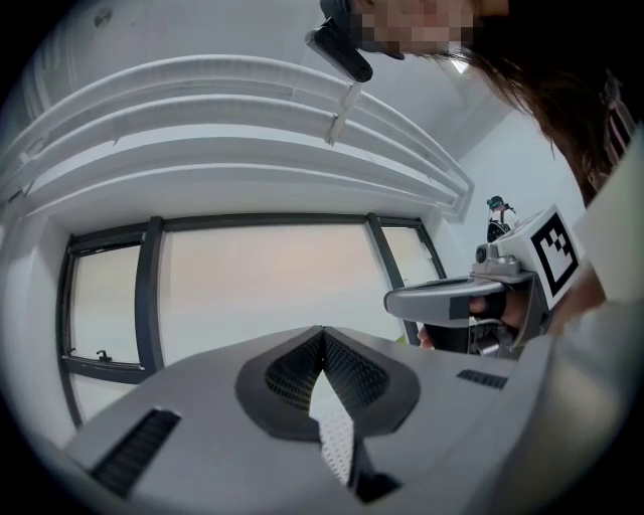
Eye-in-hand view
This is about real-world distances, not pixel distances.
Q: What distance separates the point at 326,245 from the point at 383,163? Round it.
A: 35 in
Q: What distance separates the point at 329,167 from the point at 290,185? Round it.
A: 15 in
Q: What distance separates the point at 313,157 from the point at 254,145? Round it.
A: 15 in
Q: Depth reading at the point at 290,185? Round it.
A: 32 in
